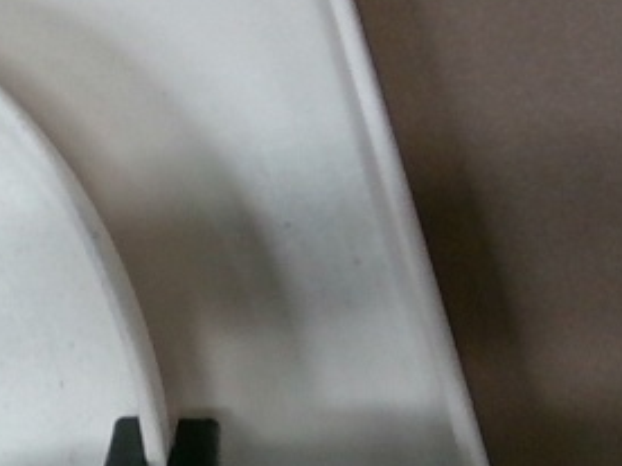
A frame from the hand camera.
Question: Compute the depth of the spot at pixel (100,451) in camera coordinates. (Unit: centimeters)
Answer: 18.2 centimeters

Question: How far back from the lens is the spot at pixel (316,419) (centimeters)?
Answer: 16.2 centimeters

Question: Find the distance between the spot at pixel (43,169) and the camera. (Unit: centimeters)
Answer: 16.1 centimeters

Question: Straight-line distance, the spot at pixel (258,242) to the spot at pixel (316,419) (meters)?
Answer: 0.034 meters

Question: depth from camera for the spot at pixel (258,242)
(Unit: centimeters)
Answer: 16.3 centimeters

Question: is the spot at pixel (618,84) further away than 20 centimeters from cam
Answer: Nope

